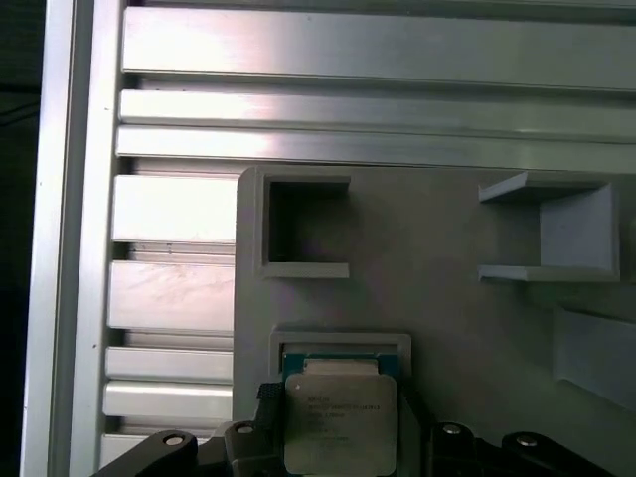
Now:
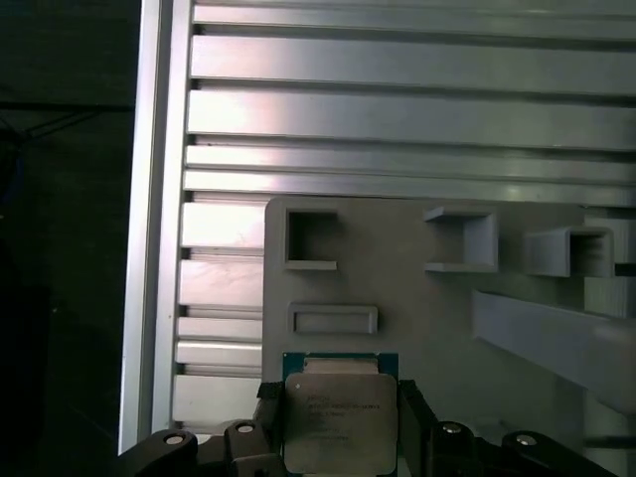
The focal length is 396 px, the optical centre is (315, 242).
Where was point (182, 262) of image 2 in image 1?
[114, 264]
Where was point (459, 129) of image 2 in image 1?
[530, 66]
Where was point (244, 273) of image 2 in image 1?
[209, 281]
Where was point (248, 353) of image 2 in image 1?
[211, 400]
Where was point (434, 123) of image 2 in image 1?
[493, 57]
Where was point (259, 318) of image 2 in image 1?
[229, 348]
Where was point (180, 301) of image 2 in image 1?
[110, 323]
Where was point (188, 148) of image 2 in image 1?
[123, 94]
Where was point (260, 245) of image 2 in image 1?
[232, 239]
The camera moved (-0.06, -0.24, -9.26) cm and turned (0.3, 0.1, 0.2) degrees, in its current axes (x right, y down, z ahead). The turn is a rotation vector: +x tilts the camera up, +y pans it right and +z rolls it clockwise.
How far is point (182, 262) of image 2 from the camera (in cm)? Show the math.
In image 1: (114, 264)
Lens distortion: small
Without the rotation = (114, 264) rotated by (-0.3, -0.1, -0.2) degrees = (113, 267)
Shift in x = 113 - 182 = -69 px
Pixels from centre = 113 - 315 = -202 px
Depth = (focal length · move right - pixels from centre · move ahead) / shift = (396 · (-0.06) - (-202) · (-9.26)) / (-69) = (-23.76 - 1870.52) / (-69) = -1894.28 / (-69) = 27.5 cm
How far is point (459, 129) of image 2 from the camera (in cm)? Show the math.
In image 1: (530, 66)
Lens distortion: small
Without the rotation = (530, 66) rotated by (-0.3, -0.1, -0.2) degrees = (528, 68)
Shift in x = 528 - 459 = 69 px
Pixels from centre = 528 - 315 = 213 px
Depth = (focal length · move right - pixels from centre · move ahead) / shift = (396 · (-0.06) - 213 · (-9.26)) / 69 = (-23.76 - (-1972.38)) / 69 = 1948.62 / 69 = 28.2 cm
